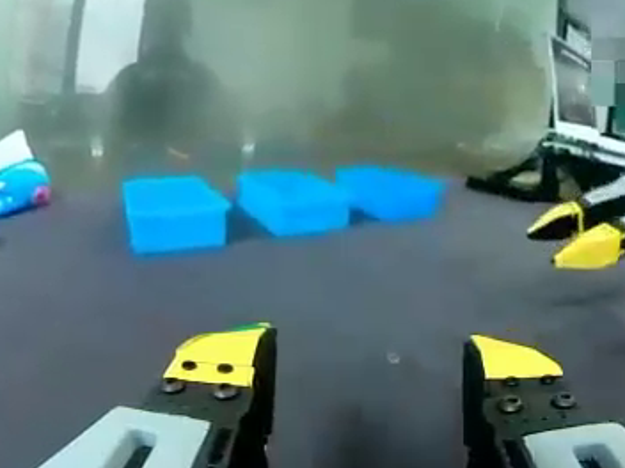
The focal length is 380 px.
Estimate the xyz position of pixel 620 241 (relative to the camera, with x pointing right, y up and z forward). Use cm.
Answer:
(22.9, -1.6, 21.5)

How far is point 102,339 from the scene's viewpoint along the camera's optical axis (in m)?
0.248

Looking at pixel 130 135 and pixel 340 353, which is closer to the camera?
pixel 340 353

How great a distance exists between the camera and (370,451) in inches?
7.04

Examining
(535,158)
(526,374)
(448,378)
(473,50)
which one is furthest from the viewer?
(473,50)

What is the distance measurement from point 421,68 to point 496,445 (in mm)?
925

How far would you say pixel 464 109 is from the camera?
0.952m

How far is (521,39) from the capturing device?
0.989 metres

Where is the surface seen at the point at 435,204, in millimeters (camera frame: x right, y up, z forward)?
(202, 46, 595)

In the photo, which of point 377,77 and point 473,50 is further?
point 473,50

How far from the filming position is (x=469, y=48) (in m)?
0.887

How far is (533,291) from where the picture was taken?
13.56 inches

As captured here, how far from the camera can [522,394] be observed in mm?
72

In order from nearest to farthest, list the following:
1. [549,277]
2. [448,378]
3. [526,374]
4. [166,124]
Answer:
[526,374]
[448,378]
[549,277]
[166,124]

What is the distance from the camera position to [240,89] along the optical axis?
2.151 feet

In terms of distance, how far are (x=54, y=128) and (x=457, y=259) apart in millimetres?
655

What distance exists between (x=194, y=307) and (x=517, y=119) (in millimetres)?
1204

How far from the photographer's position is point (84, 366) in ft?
0.710

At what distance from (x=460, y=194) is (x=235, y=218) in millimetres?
492

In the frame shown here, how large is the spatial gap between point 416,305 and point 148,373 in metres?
0.231

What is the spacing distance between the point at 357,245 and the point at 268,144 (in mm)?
347

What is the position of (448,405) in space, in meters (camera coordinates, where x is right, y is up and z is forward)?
(0.079, -0.110, 0.208)
